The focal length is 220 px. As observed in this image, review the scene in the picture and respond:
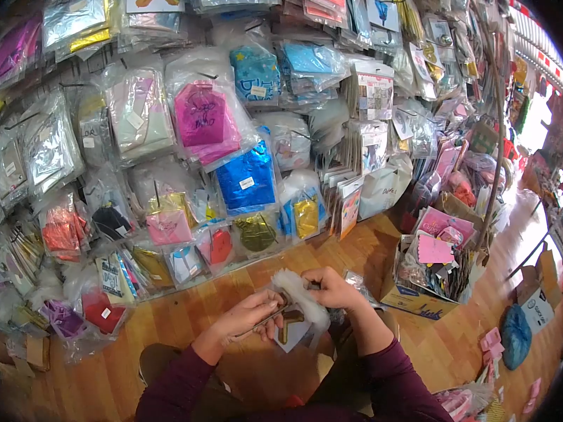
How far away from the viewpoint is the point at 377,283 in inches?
36.90

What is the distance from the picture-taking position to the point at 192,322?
756 millimetres

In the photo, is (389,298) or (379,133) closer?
(379,133)

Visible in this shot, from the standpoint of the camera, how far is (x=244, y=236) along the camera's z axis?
783 mm

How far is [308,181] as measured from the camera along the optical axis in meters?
0.74

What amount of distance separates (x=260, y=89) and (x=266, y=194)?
0.897ft

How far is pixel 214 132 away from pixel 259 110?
8.45 inches

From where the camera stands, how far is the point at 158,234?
1.564ft

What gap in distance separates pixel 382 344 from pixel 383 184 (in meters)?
0.79

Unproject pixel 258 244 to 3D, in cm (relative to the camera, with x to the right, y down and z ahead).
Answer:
(-8.7, 12.6, 80.6)

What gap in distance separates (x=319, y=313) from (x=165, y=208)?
0.40m

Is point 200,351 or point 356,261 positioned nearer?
point 200,351

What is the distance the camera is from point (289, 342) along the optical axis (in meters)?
0.40

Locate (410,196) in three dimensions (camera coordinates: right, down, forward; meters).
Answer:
(0.715, -0.084, 1.039)

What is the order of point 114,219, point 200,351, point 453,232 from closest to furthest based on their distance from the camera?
point 200,351
point 114,219
point 453,232

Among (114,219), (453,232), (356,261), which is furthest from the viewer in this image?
(356,261)

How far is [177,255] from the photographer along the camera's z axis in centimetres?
59.4

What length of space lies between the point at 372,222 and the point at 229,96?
1093 millimetres

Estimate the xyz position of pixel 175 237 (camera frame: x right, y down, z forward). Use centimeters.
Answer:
(-26.5, 6.6, 49.5)

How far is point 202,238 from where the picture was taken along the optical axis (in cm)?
65.2

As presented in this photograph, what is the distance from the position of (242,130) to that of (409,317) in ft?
3.30

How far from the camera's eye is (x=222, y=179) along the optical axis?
1.740ft

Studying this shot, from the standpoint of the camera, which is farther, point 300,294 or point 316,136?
point 316,136
